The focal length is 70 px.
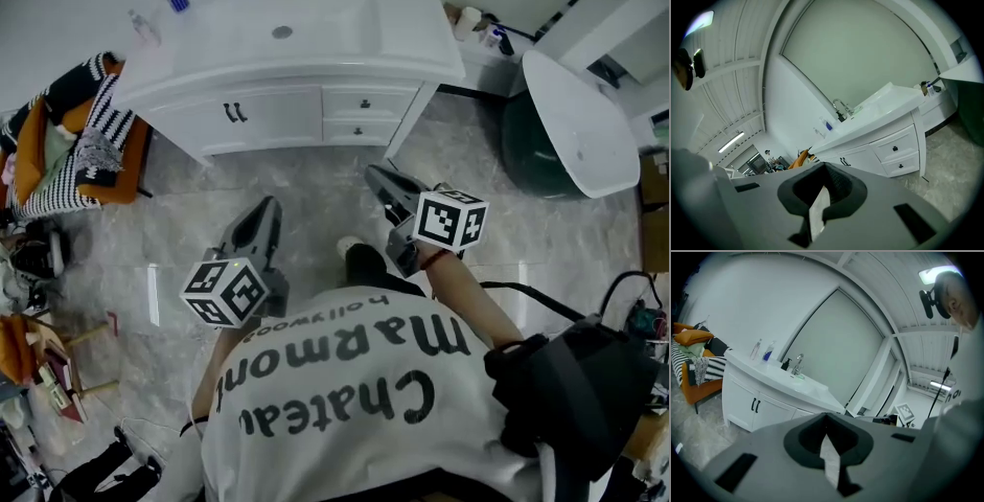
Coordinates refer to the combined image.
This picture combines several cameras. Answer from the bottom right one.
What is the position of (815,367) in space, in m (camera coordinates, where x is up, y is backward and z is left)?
(0.156, -1.142, 0.178)

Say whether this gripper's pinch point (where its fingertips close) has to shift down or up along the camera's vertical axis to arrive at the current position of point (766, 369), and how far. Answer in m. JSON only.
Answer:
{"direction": "up", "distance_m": 0.114}

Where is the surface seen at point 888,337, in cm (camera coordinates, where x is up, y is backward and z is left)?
(99.6, -141.3, -155.7)

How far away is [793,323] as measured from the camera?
2.446 feet

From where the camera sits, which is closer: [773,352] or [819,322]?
[773,352]

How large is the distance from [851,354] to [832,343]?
1.398 feet

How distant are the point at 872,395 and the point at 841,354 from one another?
1495 millimetres

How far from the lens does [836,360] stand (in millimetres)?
1233

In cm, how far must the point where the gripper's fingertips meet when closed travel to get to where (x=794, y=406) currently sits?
49.6

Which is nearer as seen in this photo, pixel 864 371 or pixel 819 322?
pixel 819 322

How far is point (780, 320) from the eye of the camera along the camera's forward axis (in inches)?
26.84

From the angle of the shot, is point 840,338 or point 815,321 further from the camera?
point 840,338

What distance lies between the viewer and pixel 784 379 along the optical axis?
561 mm

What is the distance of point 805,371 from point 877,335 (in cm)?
186.1

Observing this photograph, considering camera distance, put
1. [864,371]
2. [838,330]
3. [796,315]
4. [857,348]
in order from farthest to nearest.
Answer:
[864,371] > [857,348] > [838,330] > [796,315]

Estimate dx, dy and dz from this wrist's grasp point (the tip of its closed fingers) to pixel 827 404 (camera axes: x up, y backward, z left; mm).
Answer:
(-161, -438, 1)

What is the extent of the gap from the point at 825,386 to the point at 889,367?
214.3 cm

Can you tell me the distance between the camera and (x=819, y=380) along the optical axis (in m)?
1.220

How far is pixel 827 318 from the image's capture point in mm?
1019

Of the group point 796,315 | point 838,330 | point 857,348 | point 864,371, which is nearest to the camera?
point 796,315

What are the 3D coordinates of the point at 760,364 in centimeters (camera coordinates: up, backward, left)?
(10.5, -49.4, 56.3)

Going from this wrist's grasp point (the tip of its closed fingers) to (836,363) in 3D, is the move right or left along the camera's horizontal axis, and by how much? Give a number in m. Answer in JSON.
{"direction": "right", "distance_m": 0.159}

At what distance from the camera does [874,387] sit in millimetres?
1776

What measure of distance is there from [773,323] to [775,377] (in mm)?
735

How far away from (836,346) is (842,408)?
3.192 ft

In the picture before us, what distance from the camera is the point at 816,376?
118.3 centimetres

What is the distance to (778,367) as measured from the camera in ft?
2.400
